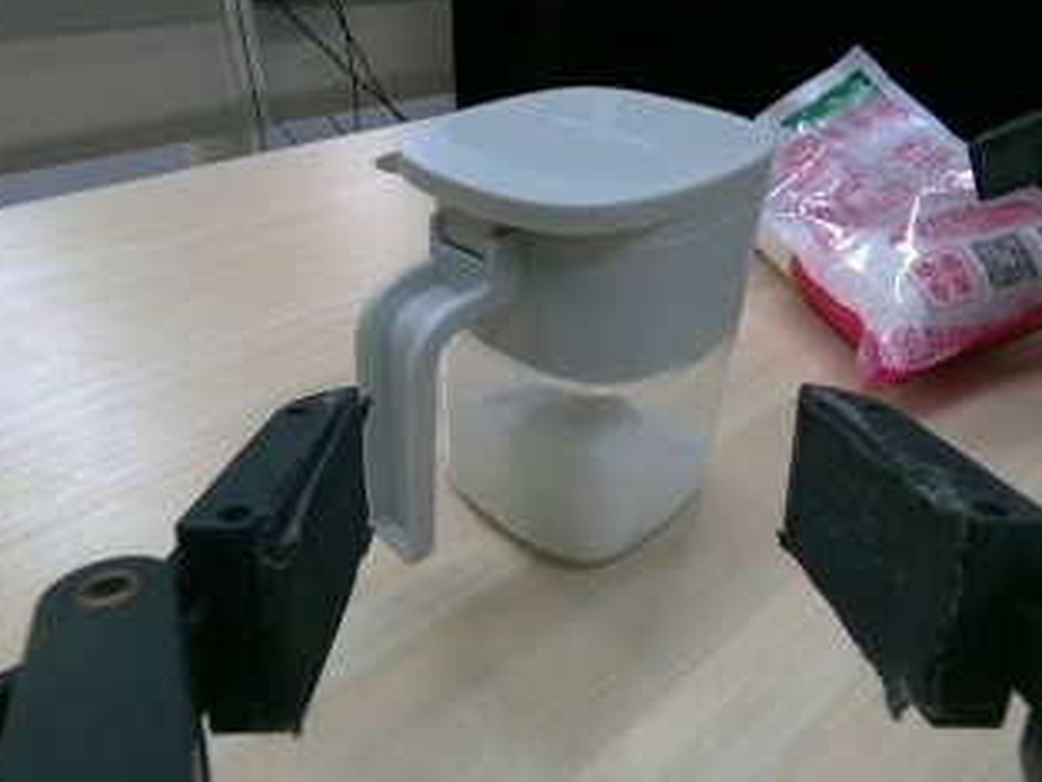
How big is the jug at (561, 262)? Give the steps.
Real size ≈ 12.9 cm
Edge pixels: (502, 526), (601, 88)
Size in pixels = √((601 − 502)² + (526 − 88)²) = 449 px
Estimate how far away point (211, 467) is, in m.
0.240
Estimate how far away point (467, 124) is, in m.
0.180
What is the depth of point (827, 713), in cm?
17.4
